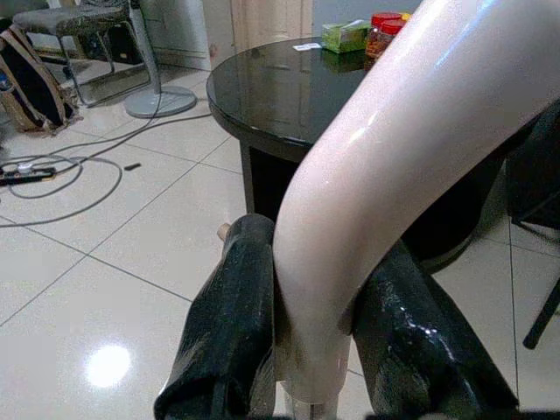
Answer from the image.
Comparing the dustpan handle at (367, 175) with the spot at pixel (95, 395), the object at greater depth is the spot at pixel (95, 395).
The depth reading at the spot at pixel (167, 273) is 91.0 cm.
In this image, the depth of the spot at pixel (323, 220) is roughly 6.1 cm.
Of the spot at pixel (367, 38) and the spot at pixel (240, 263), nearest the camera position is the spot at pixel (240, 263).
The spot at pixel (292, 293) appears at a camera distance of 6.9 cm.
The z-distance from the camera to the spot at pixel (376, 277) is 6.6 cm.
